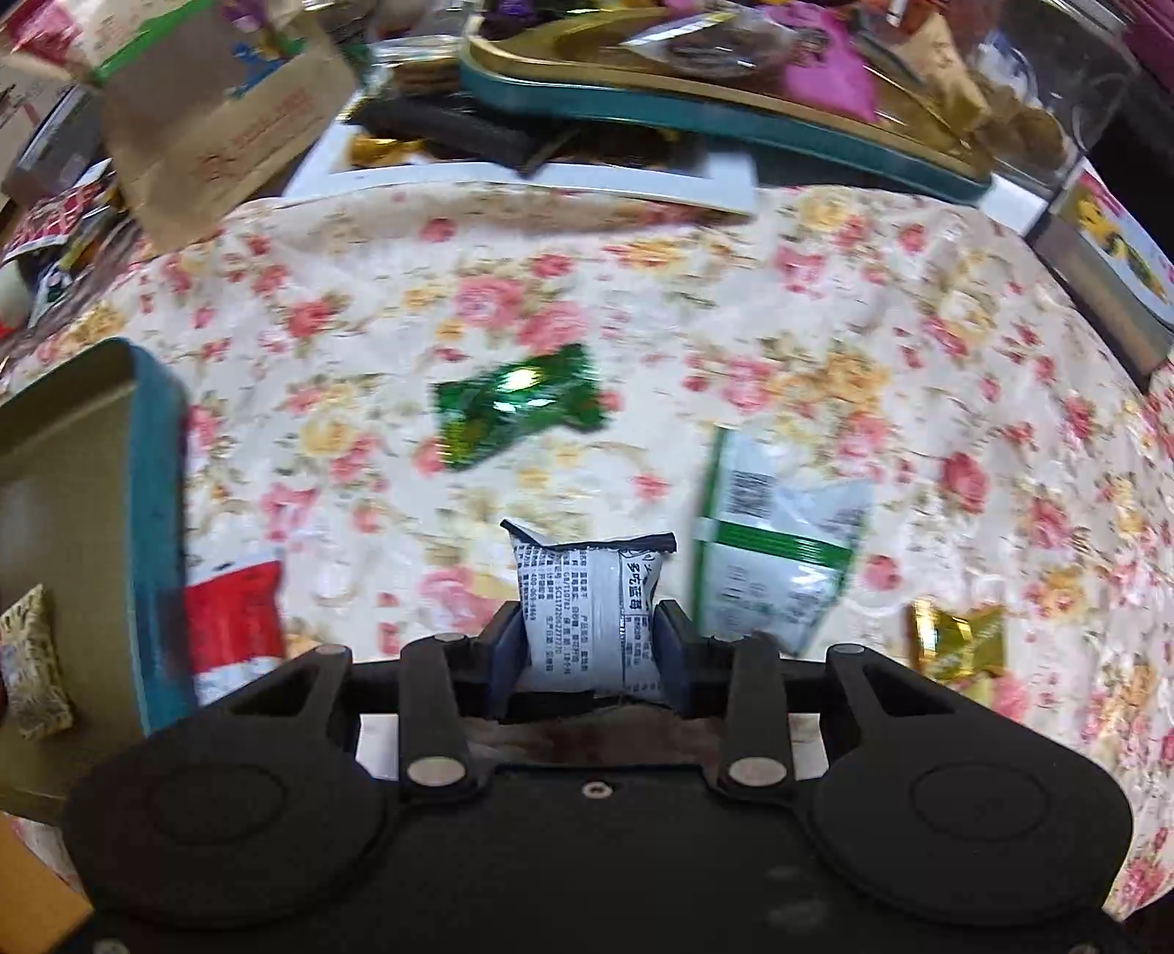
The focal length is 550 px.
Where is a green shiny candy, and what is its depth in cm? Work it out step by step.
Location: (517, 404)
Endpoints: (438, 429), (598, 382)
Span in pixels = sqrt((598 - 438)^2 + (429 - 382)^2) = 167 px
Real span: about 5.7 cm
Distance = focal length * real span / span in pixels = 550 * 5.7 / 167 = 18.8 cm
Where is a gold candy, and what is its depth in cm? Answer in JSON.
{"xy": [957, 638], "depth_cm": 15.0}
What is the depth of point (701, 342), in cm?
20.0
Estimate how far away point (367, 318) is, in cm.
20.2
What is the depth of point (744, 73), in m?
0.17
